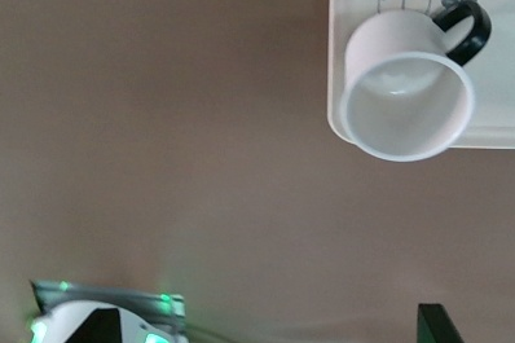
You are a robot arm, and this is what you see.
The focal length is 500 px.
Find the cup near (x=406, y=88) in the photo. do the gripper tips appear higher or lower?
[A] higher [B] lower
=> [B] lower
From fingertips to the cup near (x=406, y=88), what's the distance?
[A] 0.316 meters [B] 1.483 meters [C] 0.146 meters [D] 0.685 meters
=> [A] 0.316 meters
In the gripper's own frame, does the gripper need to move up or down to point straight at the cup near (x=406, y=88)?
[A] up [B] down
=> [A] up
